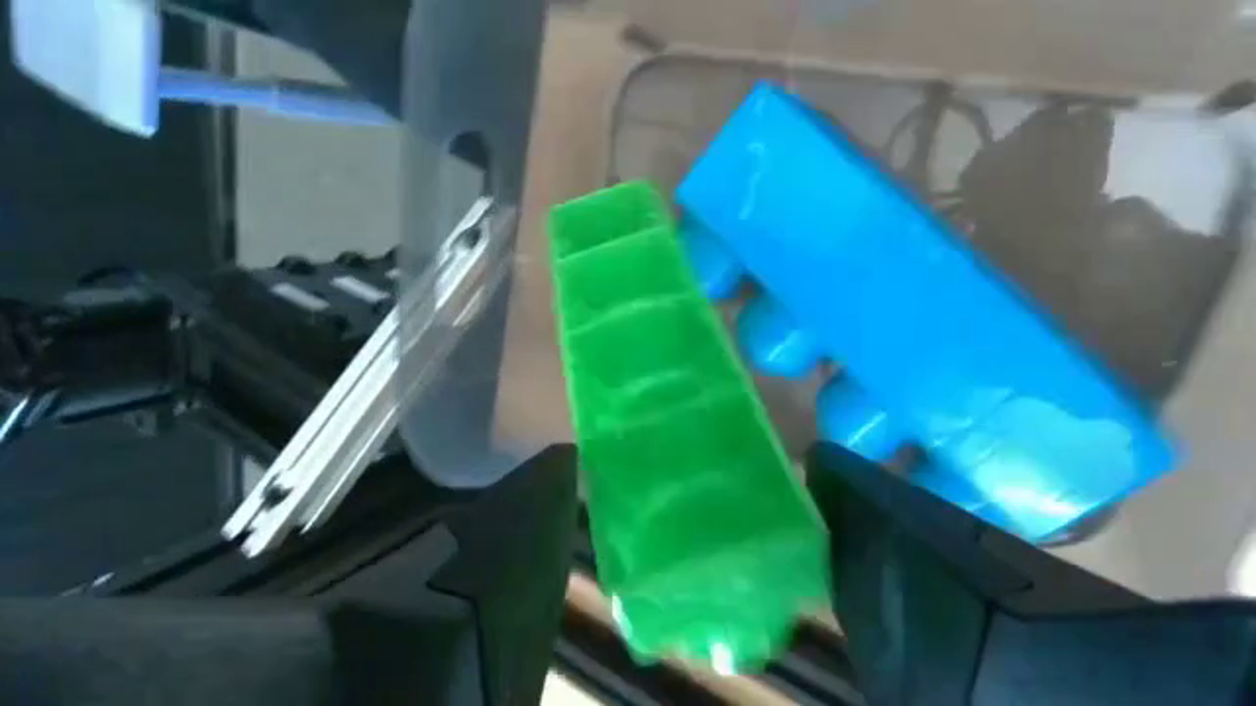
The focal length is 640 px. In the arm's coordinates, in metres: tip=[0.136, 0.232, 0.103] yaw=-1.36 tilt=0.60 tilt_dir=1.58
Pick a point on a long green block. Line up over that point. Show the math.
Long green block: pixel (678, 452)
Going straight down, the gripper lands at: (694, 466)
Offset right in the picture ≈ 0.001 m
Offset up in the picture ≈ 0.006 m
Picture right, in the arm's axes = (cos(yaw), sin(yaw)) = (cos(-1.36), sin(-1.36)) = (0.209, -0.978)
Picture up, in the arm's axes = (-sin(yaw), cos(yaw)) = (0.978, 0.209)
Move = offset right × picture right + offset up × picture up = 0.001 × (0.209, -0.978) + 0.006 × (0.978, 0.209) = (0.006, 0.000) m
Target = tip + move = (0.136, 0.232) + (0.006, 0.000) = (0.142, 0.232) m
Distance to move = √(0.006² + 0.000²) = 0.006 m
Lined up before the move (within 0.02 m)? 0.006 < 0.02, so yes
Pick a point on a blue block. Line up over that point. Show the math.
Blue block: pixel (923, 395)
Going straight down, the gripper lands at: (694, 466)
Offset right in the picture ≈ 0.025 m
Offset up in the picture ≈ 0.000 m
Picture right, in the arm's axes = (cos(yaw), sin(yaw)) = (cos(-1.36), sin(-1.36)) = (0.209, -0.978)
Picture up, in the arm's axes = (-sin(yaw), cos(yaw)) = (0.978, 0.209)
Move = offset right × picture right + offset up × picture up = 0.025 × (0.209, -0.978) + 0.000 × (0.978, 0.209) = (0.005, -0.024) m
Target = tip + move = (0.136, 0.232) + (0.005, -0.024) = (0.141, 0.208) m
Distance to move = √(0.005² + (-0.024)²) = 0.025 m
Lined up before the move (within 0.02 m)? 0.025 ≥ 0.02, so no
